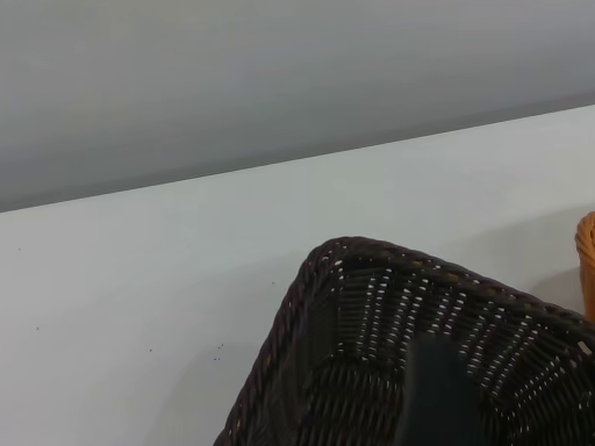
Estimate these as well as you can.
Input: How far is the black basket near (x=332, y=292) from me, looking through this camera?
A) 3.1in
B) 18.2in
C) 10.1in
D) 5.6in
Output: B) 18.2in
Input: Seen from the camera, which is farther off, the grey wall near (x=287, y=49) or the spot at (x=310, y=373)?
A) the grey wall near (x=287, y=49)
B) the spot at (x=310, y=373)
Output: A) the grey wall near (x=287, y=49)
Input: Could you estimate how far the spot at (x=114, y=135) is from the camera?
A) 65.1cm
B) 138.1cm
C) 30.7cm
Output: A) 65.1cm
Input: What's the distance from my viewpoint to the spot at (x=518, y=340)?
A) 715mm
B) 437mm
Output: B) 437mm
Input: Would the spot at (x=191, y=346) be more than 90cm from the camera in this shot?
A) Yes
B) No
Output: B) No
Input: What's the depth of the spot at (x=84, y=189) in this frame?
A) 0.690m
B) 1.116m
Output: A) 0.690m
